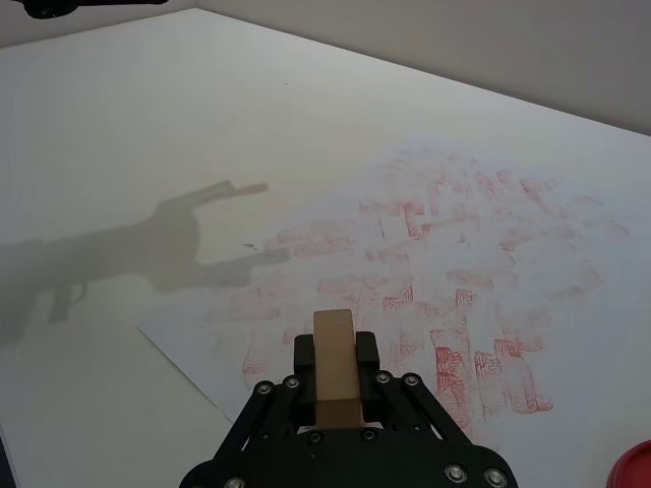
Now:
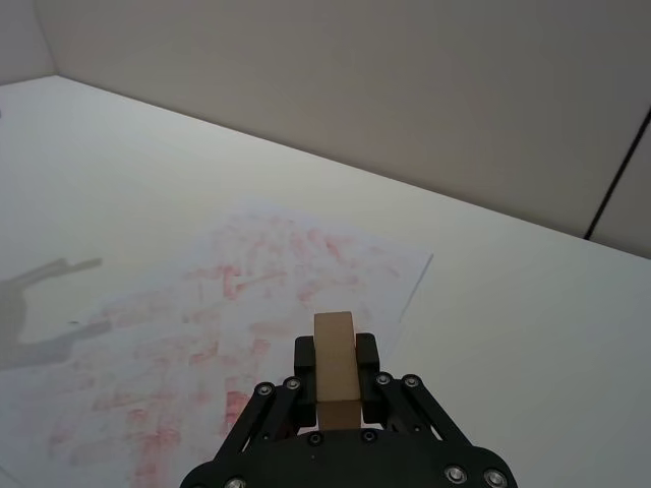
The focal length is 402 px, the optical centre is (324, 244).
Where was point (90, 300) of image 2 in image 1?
[261, 225]
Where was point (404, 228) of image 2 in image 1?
[623, 177]
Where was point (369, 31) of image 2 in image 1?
out of view
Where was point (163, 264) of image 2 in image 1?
[334, 195]
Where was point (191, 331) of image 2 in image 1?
[379, 271]
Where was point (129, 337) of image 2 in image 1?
[310, 268]
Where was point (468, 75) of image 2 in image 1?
out of view
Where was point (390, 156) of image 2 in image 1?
[595, 89]
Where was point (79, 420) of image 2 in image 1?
[271, 352]
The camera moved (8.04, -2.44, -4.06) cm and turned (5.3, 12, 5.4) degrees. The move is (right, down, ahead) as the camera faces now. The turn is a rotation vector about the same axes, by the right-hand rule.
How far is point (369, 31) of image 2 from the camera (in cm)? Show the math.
Match in image 1: out of view, so can't triangulate
Depth by eye ≈ 40.5 cm
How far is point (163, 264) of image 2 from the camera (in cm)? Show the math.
Match in image 1: (334, 195)
Lens distortion: small
Without the rotation = (334, 195) rotated by (-5.3, -12, -5.4) degrees = (246, 235)
Parallax in x = 246 - 163 = 83 px
Pixels from centre = 246 - 324 = -78 px
Depth = (focal length × move right - pixels from centre × move ahead) / parallax = (402 × 8.04 - (-78) × (-4.06)) / 83 = (3232.08 - 316.68) / 83 = 2915.4 / 83 = 35.1 cm
